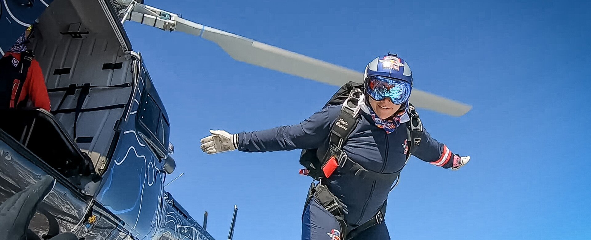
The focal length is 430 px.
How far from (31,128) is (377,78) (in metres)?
2.37

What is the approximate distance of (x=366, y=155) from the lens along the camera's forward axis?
123 inches

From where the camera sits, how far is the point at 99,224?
3.15 metres

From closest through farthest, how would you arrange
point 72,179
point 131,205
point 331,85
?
point 72,179
point 131,205
point 331,85

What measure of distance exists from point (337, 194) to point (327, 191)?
8cm

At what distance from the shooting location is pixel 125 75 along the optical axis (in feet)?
12.9

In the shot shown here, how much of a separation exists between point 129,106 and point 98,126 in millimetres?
426

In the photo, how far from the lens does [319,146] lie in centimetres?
329

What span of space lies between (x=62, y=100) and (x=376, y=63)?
304cm

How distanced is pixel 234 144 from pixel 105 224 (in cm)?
116

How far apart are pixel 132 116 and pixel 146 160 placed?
1.71 feet

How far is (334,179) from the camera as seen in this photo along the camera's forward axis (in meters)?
3.26

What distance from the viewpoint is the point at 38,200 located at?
74.7 inches

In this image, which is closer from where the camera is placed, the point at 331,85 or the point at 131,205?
the point at 131,205

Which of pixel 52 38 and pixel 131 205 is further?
pixel 52 38

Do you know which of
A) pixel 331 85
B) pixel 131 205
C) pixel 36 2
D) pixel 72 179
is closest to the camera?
pixel 36 2

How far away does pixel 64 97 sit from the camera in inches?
164

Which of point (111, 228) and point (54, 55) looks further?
point (54, 55)

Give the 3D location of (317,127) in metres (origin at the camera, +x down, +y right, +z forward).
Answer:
(0.06, 0.16, 3.13)

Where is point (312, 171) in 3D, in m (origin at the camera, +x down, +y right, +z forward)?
(0.42, 0.14, 3.43)

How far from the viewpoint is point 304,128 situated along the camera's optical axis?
3156 millimetres

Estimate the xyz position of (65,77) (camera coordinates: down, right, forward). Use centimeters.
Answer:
(-43, -232, 432)

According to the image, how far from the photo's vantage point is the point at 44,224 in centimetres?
268
